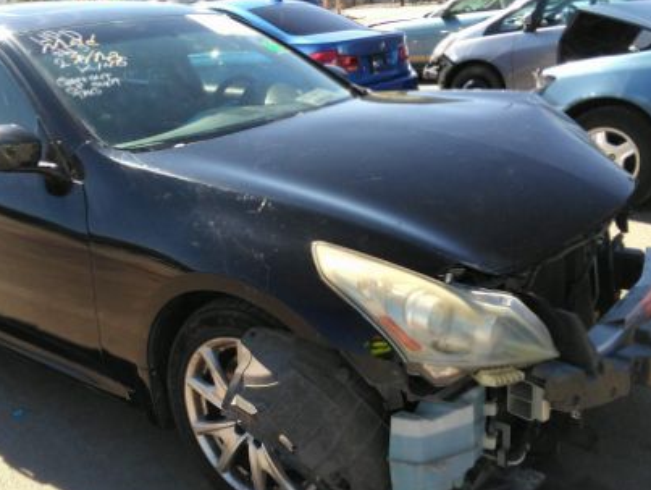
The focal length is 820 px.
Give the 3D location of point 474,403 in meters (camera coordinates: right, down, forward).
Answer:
(0.41, 0.43, 2.29)

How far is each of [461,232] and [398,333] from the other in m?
0.39

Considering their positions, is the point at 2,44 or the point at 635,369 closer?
the point at 635,369

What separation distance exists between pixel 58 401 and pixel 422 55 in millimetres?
9638

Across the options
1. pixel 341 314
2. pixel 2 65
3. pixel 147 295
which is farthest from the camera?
pixel 2 65

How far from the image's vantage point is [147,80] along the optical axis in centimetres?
334

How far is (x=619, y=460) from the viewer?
10.0 feet

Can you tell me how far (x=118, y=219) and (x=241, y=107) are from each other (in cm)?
89

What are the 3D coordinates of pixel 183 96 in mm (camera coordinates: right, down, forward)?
(-580, -606, 3348)

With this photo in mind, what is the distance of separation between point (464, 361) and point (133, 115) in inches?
64.6

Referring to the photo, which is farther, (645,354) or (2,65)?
(2,65)

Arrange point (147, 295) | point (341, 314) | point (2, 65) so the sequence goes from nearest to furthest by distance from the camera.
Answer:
point (341, 314) → point (147, 295) → point (2, 65)

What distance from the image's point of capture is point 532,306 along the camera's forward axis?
94.4 inches

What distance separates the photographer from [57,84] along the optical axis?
3.09m

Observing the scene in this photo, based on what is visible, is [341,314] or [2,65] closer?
[341,314]

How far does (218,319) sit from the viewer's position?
256 cm

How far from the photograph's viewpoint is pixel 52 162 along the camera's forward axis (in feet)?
9.64

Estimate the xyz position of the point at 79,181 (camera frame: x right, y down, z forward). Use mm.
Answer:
(-871, -225, 2873)

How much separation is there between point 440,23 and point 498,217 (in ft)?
33.9

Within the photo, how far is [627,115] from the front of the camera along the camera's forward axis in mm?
5730

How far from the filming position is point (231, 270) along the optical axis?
8.02ft

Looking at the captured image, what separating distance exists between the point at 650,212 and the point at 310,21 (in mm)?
4804

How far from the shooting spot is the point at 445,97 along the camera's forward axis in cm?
369
